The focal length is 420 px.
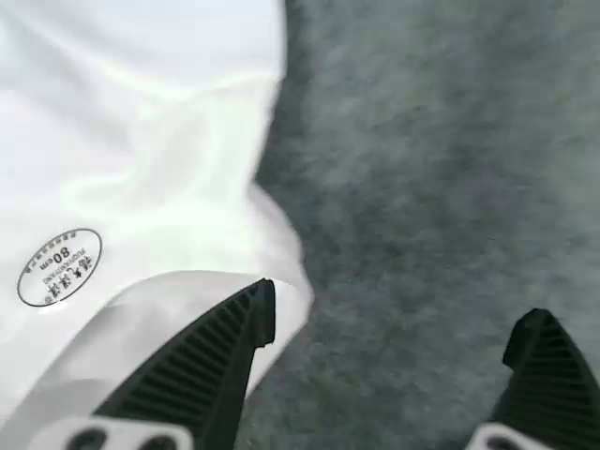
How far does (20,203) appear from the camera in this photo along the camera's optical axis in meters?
0.15

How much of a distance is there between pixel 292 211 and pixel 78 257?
80mm

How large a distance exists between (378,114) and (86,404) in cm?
15.7

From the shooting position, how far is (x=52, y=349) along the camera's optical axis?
15.7 cm

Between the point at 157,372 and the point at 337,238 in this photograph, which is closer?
the point at 157,372

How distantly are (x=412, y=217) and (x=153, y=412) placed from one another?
0.13 metres

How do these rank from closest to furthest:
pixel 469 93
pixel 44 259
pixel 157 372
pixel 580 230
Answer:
pixel 157 372 → pixel 44 259 → pixel 469 93 → pixel 580 230

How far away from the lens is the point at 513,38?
0.17 m

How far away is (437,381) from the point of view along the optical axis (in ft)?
0.66

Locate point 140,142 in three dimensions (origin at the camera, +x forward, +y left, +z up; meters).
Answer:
(0.152, 0.061, 0.030)

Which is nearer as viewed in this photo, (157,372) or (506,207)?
(157,372)

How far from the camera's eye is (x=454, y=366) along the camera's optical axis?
20.0cm

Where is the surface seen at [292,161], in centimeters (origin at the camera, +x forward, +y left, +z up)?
(16.5, 0.6, 2.5)

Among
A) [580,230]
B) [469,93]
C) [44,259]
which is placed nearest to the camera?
[44,259]

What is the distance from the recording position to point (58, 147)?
5.70 inches

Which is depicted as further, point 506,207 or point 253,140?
point 506,207

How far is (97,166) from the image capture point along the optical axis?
0.490 feet

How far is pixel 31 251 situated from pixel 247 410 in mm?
106

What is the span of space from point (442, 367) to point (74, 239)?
0.17 metres

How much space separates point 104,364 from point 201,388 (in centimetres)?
9.5

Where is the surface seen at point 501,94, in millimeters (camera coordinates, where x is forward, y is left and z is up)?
(175, -79, 54)

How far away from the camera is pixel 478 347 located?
0.657 ft

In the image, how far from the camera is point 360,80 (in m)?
0.16
